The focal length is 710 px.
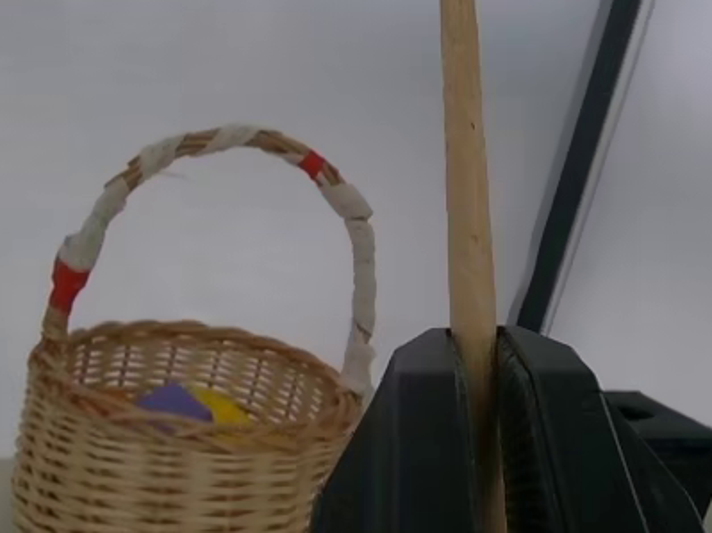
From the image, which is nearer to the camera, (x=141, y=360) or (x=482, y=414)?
(x=482, y=414)

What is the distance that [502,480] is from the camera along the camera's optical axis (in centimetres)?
9.0

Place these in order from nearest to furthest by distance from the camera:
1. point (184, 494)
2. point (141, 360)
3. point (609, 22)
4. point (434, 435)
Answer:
point (434, 435)
point (184, 494)
point (141, 360)
point (609, 22)

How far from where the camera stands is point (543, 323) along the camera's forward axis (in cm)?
90.7

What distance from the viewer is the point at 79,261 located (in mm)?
410

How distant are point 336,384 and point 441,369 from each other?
1.307ft

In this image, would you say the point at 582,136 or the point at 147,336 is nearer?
the point at 147,336

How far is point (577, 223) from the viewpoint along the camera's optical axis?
0.912 m

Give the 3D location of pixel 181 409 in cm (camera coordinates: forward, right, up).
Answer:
(44.3, -10.8, -8.9)

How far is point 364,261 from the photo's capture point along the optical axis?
0.443 metres

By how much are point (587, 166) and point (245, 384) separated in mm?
562

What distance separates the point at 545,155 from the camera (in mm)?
879

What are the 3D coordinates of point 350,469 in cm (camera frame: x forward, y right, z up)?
(6.6, -0.1, -1.9)

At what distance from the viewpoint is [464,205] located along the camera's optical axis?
0.097 m

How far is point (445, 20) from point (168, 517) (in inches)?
12.69

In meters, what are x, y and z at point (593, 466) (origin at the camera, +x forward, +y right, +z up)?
(0.064, 0.022, -0.019)

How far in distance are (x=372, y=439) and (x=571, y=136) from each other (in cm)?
87.7

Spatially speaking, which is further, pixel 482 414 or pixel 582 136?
pixel 582 136

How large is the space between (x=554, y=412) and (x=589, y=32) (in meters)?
0.884

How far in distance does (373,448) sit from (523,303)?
2.851 feet

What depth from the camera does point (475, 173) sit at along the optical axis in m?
0.097

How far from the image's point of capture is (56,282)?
0.414 metres

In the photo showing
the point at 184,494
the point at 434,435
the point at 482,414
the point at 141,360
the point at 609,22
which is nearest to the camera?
the point at 434,435
